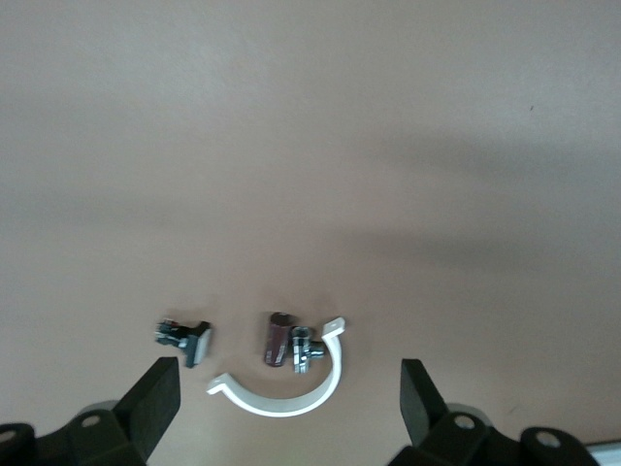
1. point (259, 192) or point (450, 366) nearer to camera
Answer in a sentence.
Of point (259, 192) and point (450, 366), the shallower in depth is point (259, 192).
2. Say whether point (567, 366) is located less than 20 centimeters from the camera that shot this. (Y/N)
N
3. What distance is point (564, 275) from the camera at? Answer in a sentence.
Point (564, 275) is at a depth of 43.2 centimeters.
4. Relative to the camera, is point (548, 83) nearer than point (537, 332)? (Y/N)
Y
